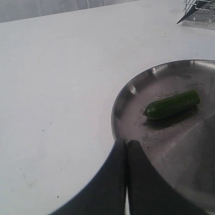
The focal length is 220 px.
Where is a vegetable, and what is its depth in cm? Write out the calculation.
Position in the image: (172, 104)
Edges: (144, 114), (199, 96)
Span in pixels = sqrt((199 - 144)**2 + (114 - 96)**2) = 58 px
Real span ~ 8.6 cm
Distance from the camera = focal length * real span / span in pixels = 220 * 8.6 / 58 = 32.6 cm
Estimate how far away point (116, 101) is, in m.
0.346
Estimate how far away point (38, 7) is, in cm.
70.2
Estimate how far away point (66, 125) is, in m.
0.321
